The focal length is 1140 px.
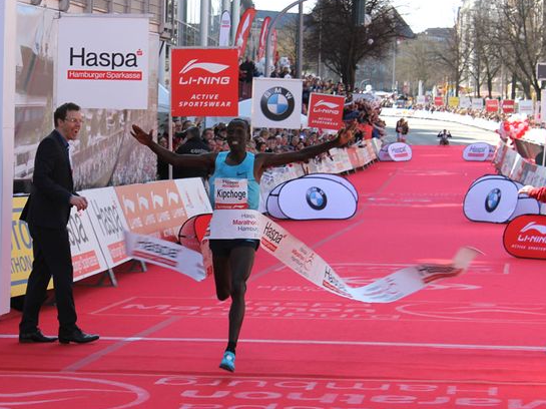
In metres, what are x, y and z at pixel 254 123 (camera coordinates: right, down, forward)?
(-0.43, -1.92, 27.06)

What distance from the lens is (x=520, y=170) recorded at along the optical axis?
34.4 meters

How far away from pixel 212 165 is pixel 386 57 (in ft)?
220

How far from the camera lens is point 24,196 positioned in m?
12.1

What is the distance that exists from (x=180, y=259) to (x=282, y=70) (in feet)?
131

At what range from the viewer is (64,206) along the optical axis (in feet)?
31.9

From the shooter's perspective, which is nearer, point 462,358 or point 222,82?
point 462,358

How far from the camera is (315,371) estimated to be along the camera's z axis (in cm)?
859

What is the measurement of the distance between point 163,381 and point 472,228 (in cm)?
1528

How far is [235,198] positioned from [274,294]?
464cm

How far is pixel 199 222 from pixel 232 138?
6468mm

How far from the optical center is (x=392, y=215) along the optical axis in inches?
1044

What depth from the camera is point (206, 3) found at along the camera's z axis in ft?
151

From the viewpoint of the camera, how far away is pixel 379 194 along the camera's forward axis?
33.5 meters

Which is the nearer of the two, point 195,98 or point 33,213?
point 33,213

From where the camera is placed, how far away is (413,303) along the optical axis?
12.5 m

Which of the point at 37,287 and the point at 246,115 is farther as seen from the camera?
the point at 246,115

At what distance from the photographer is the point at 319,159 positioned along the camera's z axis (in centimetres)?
3784

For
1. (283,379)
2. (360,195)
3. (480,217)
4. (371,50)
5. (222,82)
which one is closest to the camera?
(283,379)

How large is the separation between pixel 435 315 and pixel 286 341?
222cm

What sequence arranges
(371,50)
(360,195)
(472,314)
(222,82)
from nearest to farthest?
1. (472,314)
2. (222,82)
3. (360,195)
4. (371,50)

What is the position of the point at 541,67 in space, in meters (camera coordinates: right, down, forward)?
(9.57, -4.87, 40.50)

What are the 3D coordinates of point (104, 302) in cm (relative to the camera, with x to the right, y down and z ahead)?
(-191, 111, 1288)
